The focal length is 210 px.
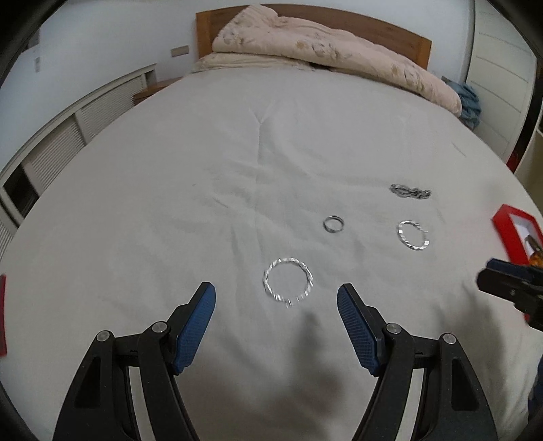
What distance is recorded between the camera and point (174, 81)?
1.149 m

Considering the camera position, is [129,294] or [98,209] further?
[98,209]

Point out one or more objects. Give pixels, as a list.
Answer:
- red phone (2, 315)
- twisted silver bangle (265, 281)
- folded quilt (339, 51)
- dark chain (411, 192)
- small ring (333, 225)

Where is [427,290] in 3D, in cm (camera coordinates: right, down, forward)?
(14.4, 5.7, 15.3)

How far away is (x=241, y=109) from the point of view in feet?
1.338

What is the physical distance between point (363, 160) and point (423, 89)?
46.52 inches

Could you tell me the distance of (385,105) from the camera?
0.527 meters

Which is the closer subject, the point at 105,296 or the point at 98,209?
the point at 105,296

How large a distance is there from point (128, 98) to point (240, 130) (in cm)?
148.3

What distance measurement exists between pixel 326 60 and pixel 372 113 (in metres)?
0.748

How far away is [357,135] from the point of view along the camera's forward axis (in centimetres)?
33.7

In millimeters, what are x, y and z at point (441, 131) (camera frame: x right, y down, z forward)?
(537, -321, 460)

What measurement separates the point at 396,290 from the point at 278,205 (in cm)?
14.3

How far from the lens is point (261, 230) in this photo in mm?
196

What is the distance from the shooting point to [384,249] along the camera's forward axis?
0.601 feet

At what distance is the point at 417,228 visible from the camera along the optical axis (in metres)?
0.201

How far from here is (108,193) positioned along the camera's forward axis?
23.5 centimetres

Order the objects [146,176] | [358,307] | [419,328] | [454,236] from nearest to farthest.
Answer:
[358,307] → [419,328] → [454,236] → [146,176]
